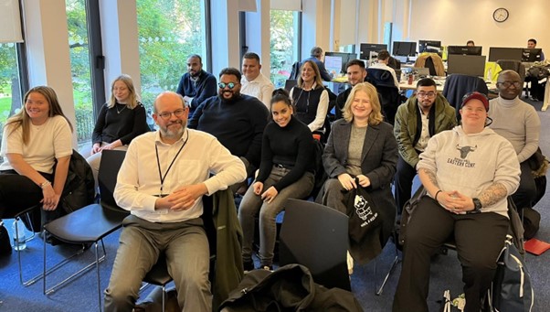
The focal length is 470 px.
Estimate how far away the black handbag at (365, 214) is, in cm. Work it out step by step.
Edge pixels: (355, 178), (359, 243)
True size ≈ 37.1 cm
Size in pixels = √((359 - 355)² + (243 - 178)²) = 65 px
Distance from the camera = focal length × true size / size in pixels = 470 × 37.1 / 65 = 268.3 cm
